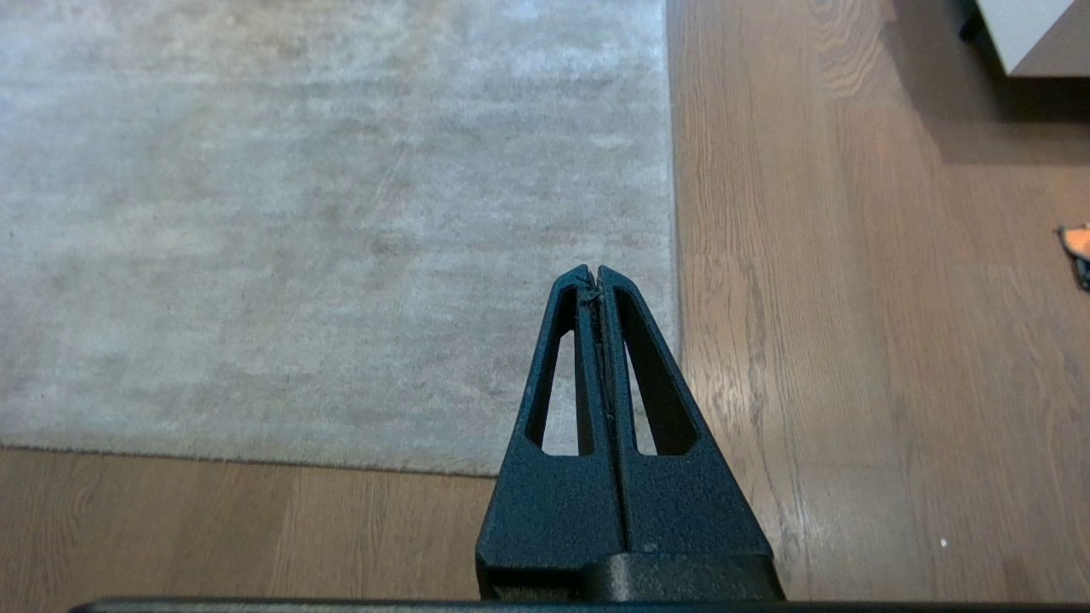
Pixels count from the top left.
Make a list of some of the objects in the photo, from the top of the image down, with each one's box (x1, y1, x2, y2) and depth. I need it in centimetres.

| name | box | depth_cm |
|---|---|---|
| gray rug | [0, 0, 676, 474] | 87.5 |
| orange and black object | [1058, 223, 1090, 291] | 79.9 |

